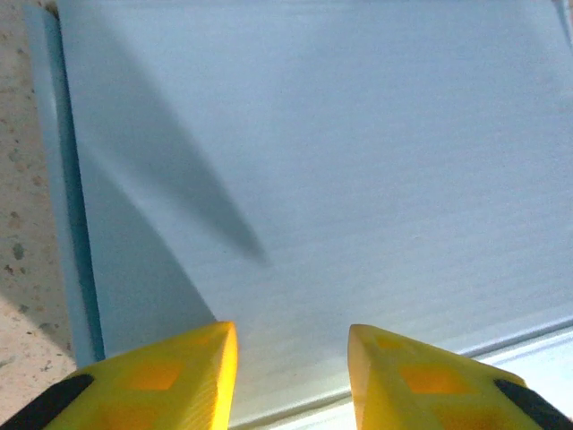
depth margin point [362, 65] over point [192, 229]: 2 centimetres
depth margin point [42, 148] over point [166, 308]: 3 centimetres
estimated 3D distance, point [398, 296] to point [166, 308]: 7 centimetres
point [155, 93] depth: 10 centimetres
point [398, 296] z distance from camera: 11 centimetres
